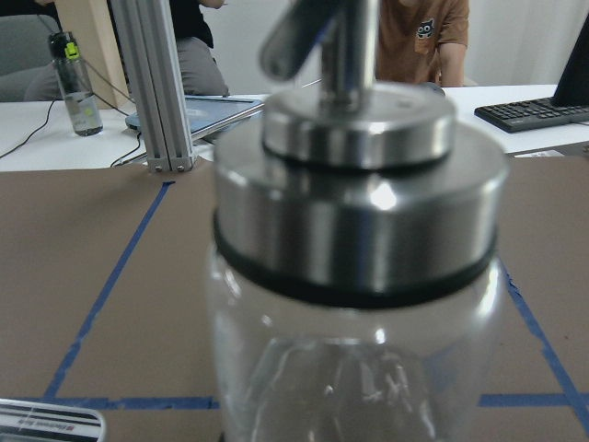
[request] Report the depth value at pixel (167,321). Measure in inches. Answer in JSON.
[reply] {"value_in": 15.2}
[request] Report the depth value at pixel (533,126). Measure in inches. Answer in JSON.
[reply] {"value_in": 38.1}
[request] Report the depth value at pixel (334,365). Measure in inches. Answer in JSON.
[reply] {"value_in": 8.3}
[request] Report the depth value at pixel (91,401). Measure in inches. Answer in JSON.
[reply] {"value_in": 12.6}
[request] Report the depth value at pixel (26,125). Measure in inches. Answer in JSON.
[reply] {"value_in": 45.1}
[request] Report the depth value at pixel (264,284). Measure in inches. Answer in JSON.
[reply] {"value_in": 10.1}
